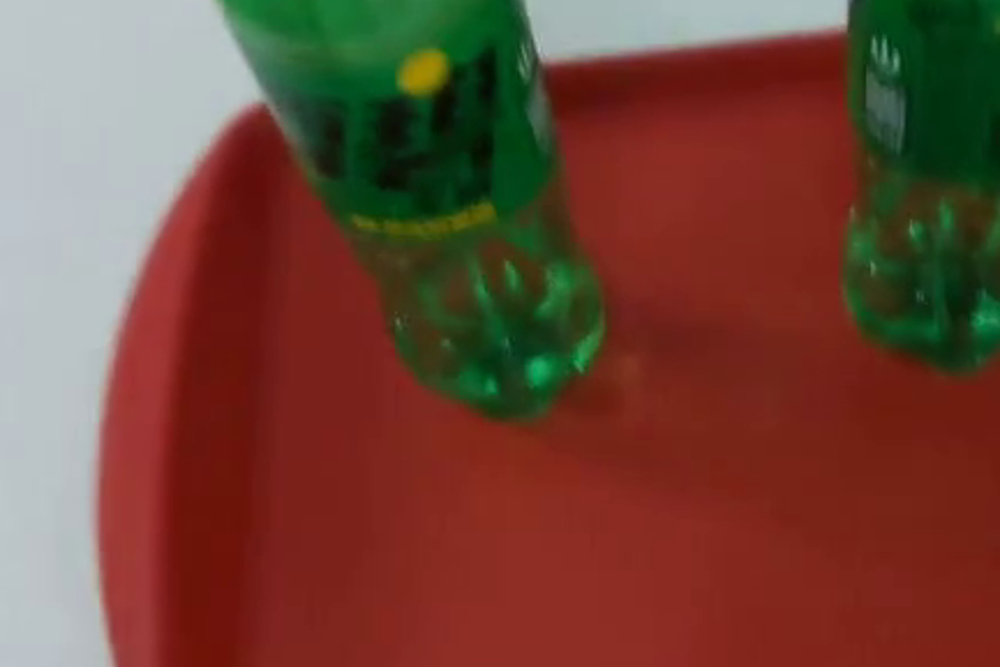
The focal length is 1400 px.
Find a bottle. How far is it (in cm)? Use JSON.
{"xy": [391, 51], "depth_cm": 29.2}
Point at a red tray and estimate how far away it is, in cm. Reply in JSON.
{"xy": [790, 566], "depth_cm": 40.5}
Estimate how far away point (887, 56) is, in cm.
31.4
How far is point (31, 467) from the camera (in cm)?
44.9
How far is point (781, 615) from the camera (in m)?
0.399
